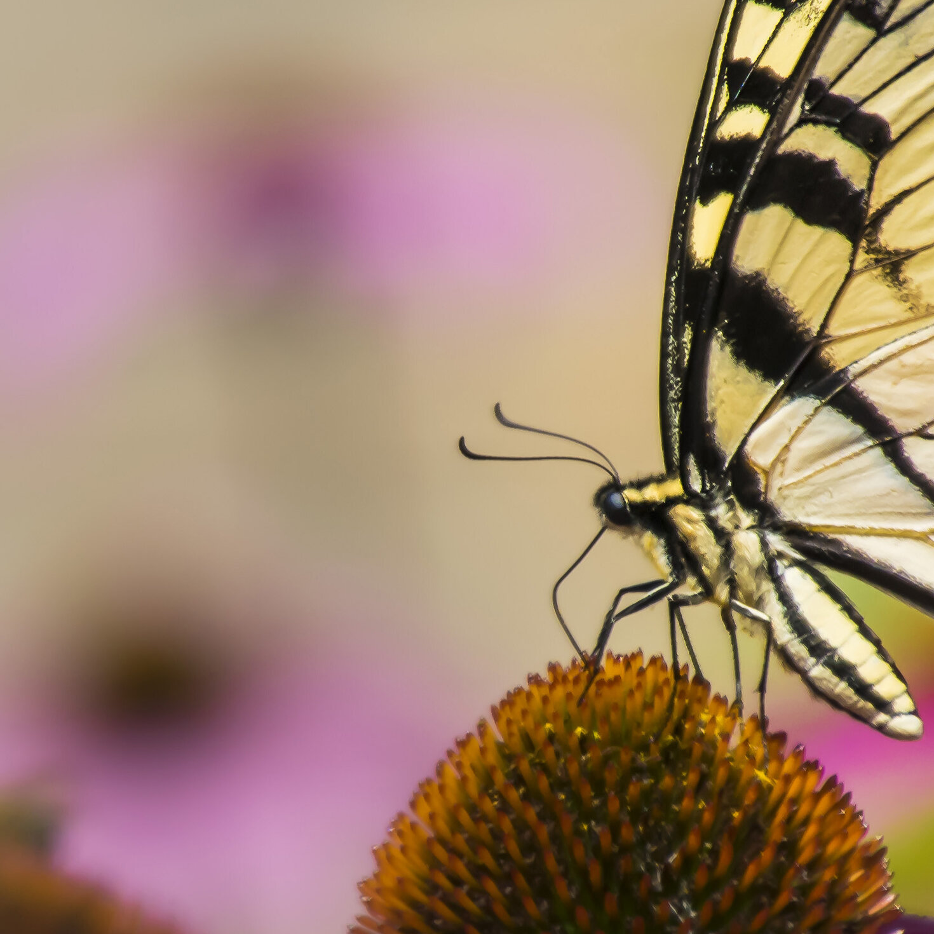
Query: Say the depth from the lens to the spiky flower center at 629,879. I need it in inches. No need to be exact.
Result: 7
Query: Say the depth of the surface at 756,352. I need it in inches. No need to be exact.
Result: 9
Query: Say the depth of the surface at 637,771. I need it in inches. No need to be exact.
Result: 8
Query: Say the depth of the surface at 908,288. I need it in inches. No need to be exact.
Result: 9
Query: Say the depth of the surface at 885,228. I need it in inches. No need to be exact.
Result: 9
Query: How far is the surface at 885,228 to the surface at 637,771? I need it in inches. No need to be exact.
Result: 2
